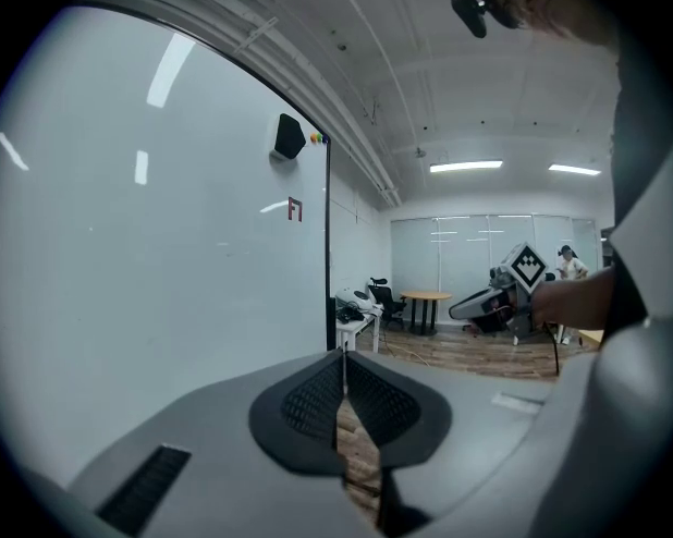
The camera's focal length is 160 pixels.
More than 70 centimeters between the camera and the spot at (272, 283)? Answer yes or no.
no
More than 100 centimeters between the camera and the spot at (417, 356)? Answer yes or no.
yes
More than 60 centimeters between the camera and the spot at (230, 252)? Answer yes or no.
no
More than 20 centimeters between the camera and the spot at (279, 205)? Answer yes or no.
yes
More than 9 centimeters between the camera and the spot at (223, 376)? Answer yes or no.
yes
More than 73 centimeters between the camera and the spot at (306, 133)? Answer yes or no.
no
